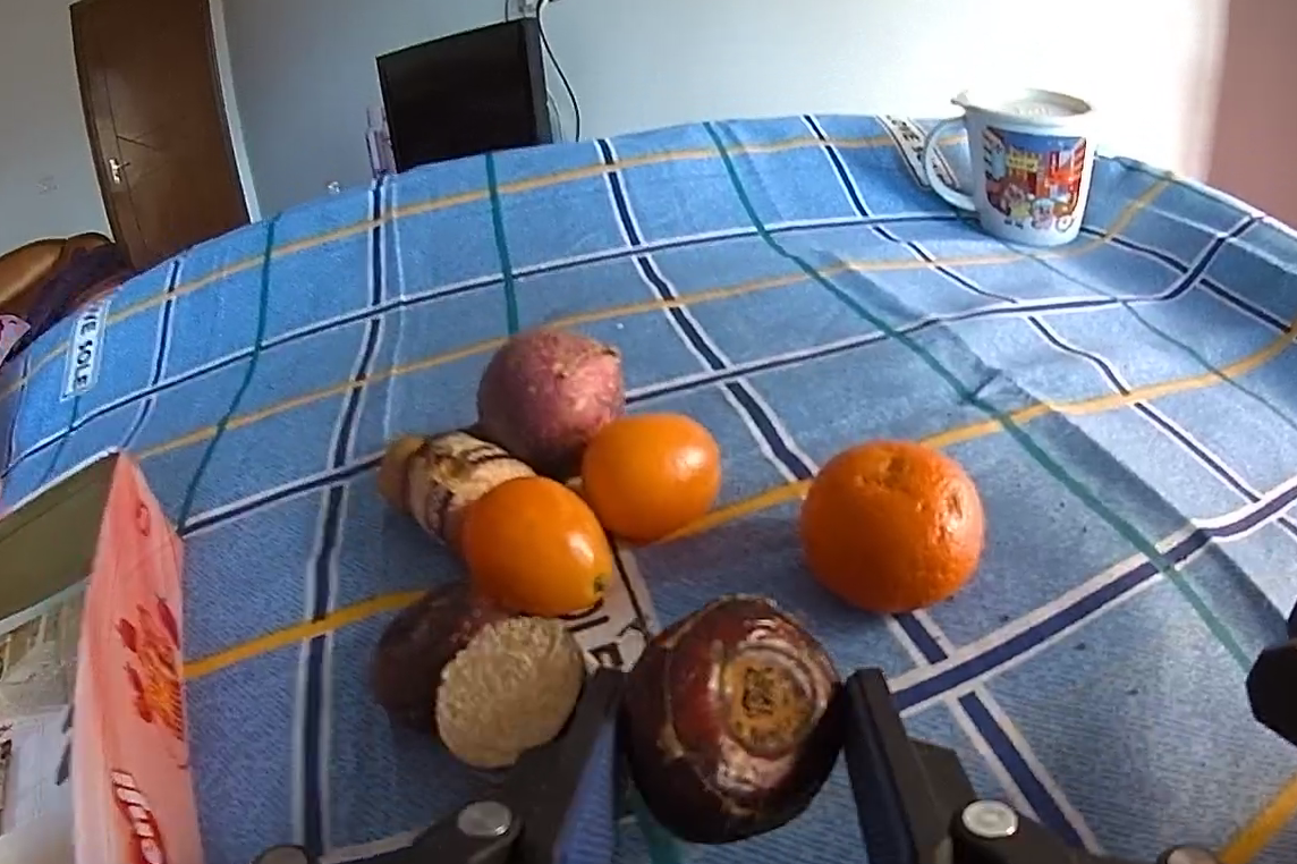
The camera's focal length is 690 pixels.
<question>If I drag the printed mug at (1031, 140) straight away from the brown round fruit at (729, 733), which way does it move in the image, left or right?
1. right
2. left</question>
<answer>1.</answer>
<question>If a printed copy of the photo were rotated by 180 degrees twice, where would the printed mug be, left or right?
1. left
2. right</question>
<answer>2.</answer>
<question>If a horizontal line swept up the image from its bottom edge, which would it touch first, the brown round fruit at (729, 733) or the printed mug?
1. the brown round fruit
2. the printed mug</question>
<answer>1.</answer>
